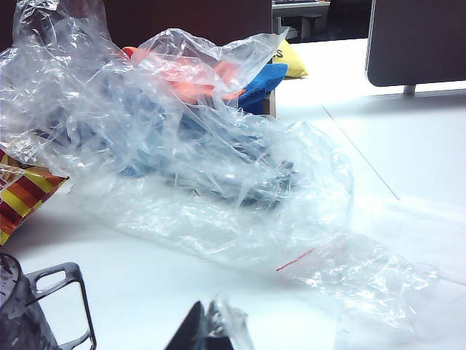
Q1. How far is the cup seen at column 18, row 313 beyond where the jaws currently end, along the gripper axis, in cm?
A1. 4.8 centimeters

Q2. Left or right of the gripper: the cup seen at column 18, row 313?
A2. Left

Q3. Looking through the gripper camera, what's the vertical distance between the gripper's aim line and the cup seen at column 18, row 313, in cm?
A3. Down: 7.6 centimeters

